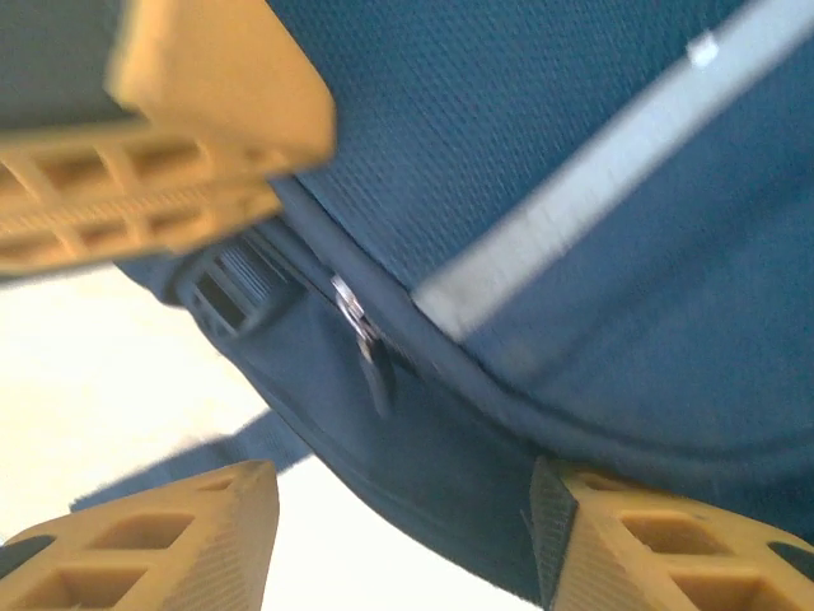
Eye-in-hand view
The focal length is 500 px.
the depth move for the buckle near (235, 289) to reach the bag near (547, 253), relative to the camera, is closer
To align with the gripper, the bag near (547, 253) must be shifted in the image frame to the left.
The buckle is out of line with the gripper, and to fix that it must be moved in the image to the right.
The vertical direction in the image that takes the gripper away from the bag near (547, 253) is down.
